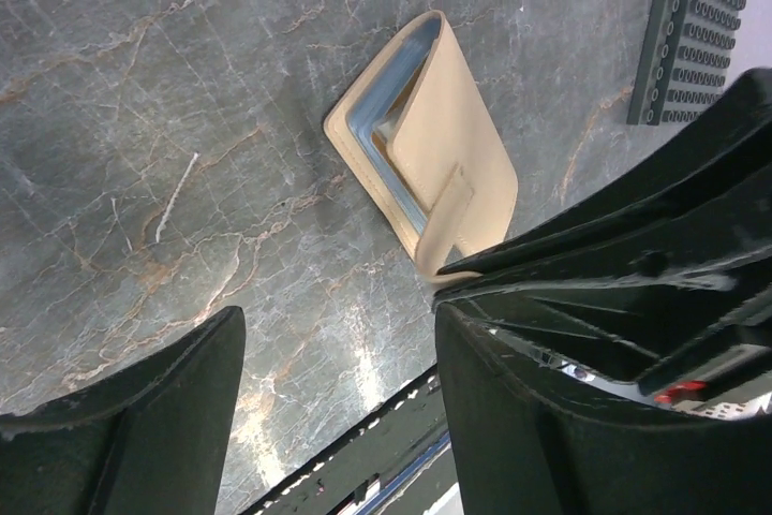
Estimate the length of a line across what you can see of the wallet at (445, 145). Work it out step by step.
Actual size ≈ 7.4 cm
Endpoints: (371, 196), (489, 116)
Apparent size = √((489 - 371)² + (196 - 116)²) = 143 px
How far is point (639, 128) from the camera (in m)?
0.398
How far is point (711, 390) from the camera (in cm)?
15.3
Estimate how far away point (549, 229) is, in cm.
16.4
